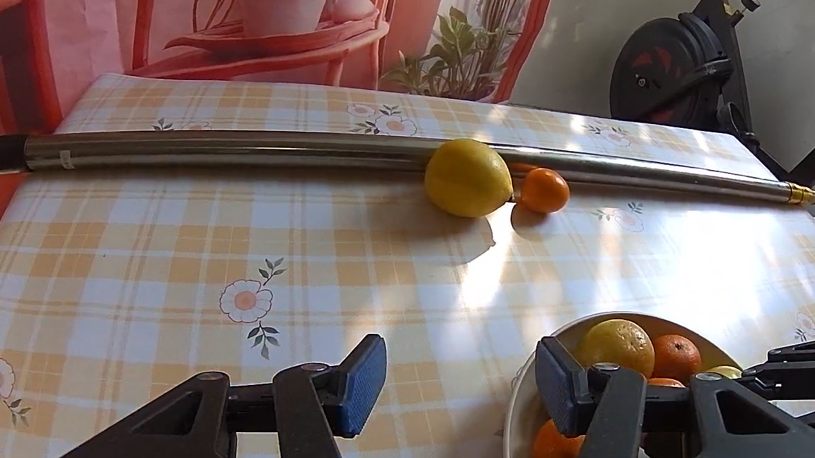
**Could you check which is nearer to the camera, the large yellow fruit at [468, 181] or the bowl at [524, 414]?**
The bowl.

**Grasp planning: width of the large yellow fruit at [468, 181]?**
58 mm.

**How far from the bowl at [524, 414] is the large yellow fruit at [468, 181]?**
161 mm.

